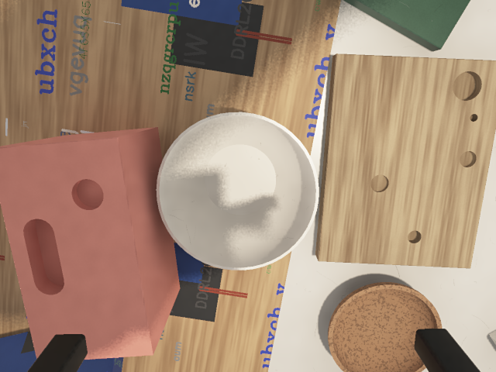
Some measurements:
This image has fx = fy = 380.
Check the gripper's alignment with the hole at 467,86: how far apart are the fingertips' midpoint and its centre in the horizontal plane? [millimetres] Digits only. 157
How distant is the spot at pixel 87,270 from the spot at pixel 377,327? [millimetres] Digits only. 214
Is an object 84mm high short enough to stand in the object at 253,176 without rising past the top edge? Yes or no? no
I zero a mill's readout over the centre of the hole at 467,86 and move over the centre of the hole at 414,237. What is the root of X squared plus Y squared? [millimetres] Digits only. 105
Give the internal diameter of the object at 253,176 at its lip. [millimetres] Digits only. 94
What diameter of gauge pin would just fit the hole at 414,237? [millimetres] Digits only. 10
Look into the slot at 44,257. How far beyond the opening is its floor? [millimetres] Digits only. 11
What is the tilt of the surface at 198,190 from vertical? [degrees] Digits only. 49
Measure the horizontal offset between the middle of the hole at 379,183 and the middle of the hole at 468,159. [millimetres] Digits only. 60
